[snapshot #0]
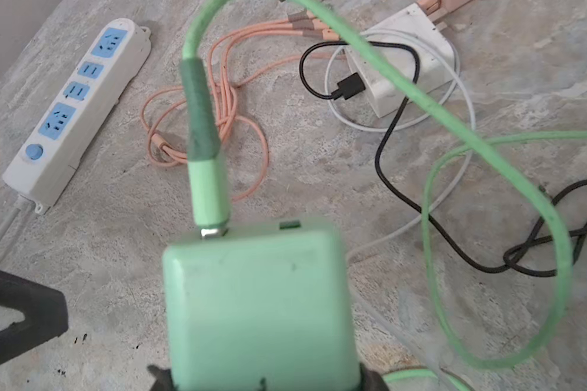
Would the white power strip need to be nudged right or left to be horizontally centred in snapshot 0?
right
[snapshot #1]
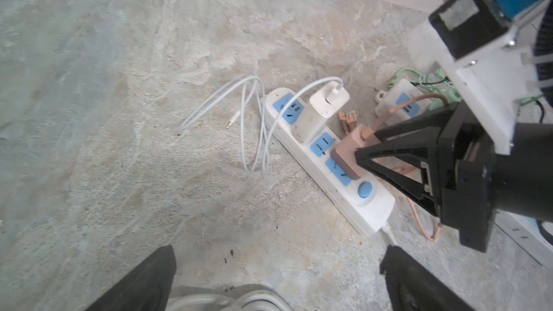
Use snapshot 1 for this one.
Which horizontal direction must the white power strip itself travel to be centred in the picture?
left
